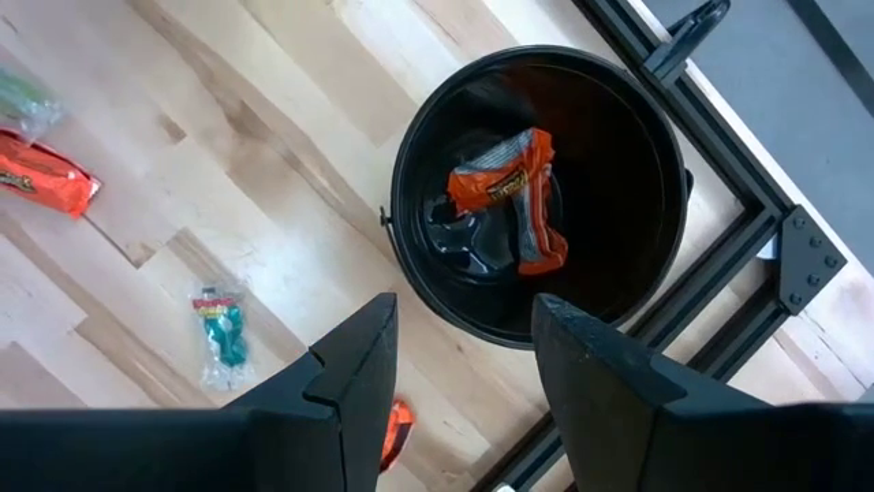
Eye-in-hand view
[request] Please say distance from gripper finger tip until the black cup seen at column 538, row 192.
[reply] 8.1 inches
